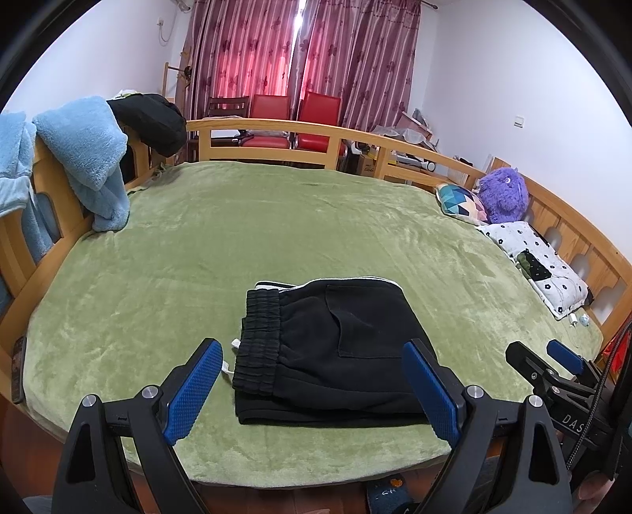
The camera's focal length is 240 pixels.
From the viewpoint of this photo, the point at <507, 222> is 0.987 meters away.
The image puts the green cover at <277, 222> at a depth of 0.704 meters.
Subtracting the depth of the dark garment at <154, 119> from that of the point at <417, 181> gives 0.655 meters.
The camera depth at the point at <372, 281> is 0.437 meters.
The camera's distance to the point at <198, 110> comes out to 1.855 meters.
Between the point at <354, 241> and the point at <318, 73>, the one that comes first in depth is the point at <354, 241>.
